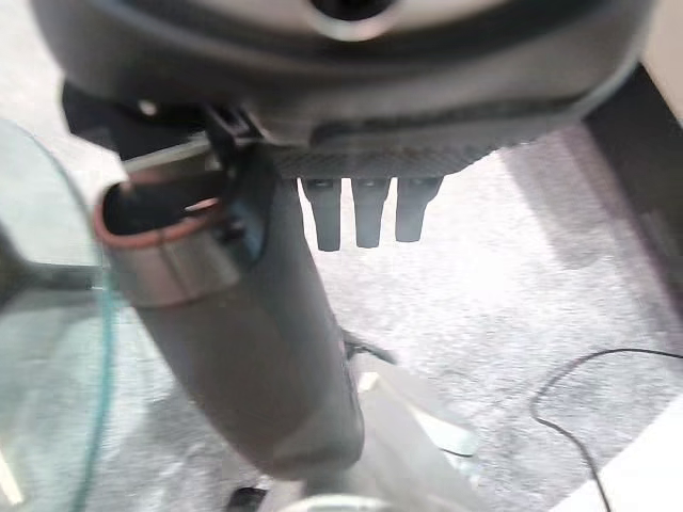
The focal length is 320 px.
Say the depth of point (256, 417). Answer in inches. 3.2 in from the camera.
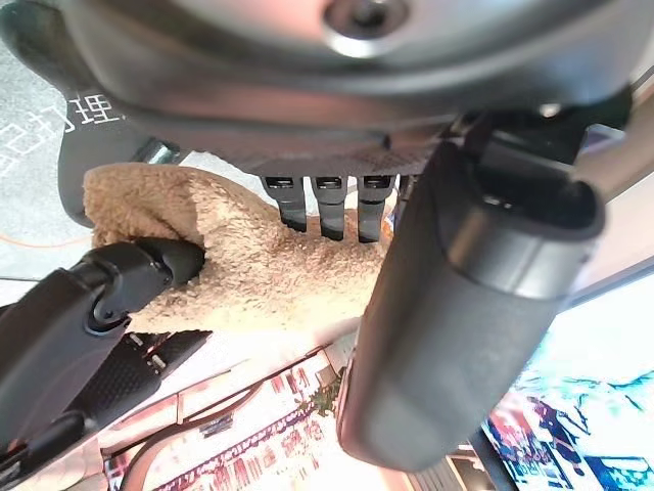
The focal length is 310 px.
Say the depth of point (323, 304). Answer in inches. 5.8 in from the camera.
